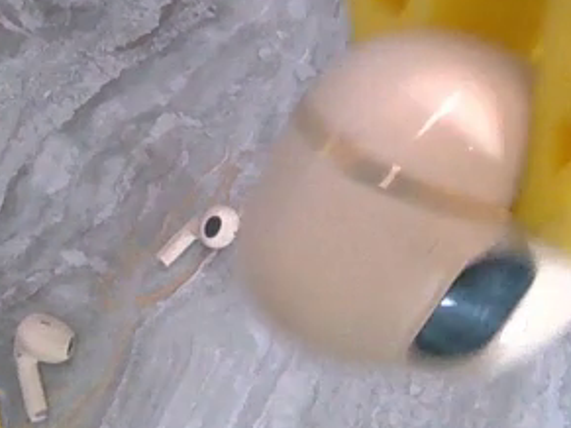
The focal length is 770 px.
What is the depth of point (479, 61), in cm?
8.6
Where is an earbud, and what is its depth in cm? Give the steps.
Position in the image: (44, 338)
Opposite edges: (21, 396), (53, 318)
Size in pixels = √((53 − 21)² + (396 − 318)²) = 84 px
Actual size ≈ 2.5 cm
Depth = focal length × actual size / size in pixels = 770 × 2.5 / 84 = 22.9 cm
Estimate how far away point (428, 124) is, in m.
0.08
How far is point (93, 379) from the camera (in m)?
0.24
